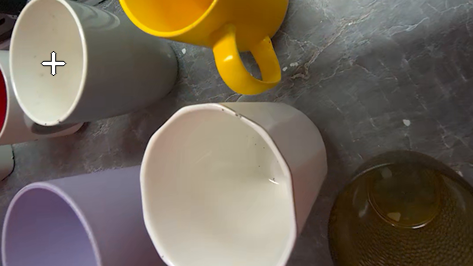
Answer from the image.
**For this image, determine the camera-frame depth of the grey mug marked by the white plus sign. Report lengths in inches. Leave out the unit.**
8.8

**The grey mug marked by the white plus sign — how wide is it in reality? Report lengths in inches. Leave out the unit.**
3.0

